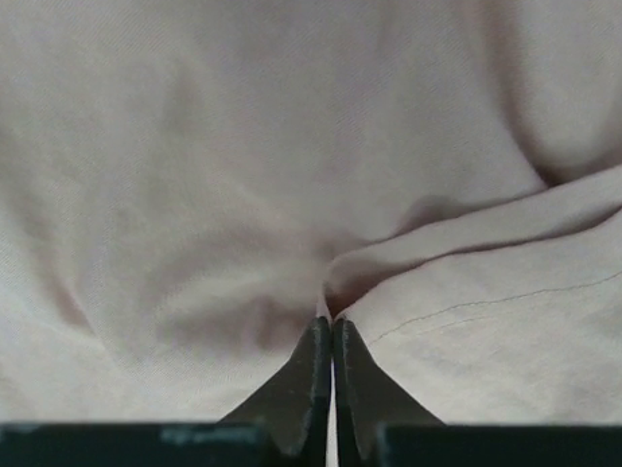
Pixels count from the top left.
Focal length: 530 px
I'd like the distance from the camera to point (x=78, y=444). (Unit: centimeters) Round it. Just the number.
3
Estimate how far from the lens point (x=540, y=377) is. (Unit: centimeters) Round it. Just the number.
17
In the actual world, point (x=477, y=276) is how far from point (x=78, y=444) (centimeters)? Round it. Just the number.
14
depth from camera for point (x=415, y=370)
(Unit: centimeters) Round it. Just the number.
17
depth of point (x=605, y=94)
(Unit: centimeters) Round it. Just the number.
13
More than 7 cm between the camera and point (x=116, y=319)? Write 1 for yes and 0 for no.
1
